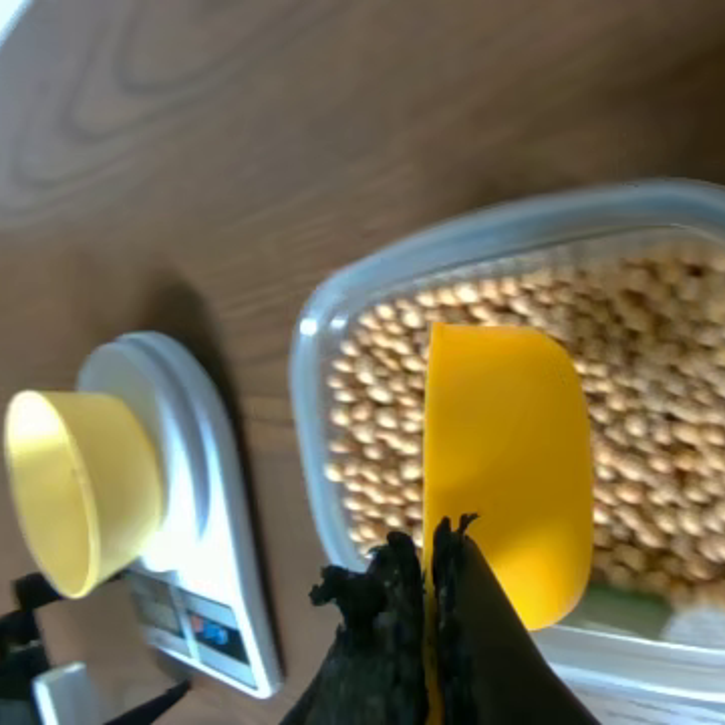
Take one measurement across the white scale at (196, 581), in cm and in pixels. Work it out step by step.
True span ≈ 22.2 cm
Edges: (134, 332), (226, 681)
Span in the image = sqrt((226 - 134)^2 + (681 - 332)^2) = 361 px
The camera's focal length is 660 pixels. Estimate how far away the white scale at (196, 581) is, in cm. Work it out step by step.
Distance = focal length * true span / span in the image = 660 * 22.2 / 361 = 40.6 cm
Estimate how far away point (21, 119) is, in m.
0.526
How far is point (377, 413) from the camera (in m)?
0.214
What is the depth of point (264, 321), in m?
0.347
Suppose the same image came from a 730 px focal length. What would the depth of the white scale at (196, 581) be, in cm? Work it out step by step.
Distance = focal length * true span / span in the image = 730 * 22.2 / 361 = 44.9 cm
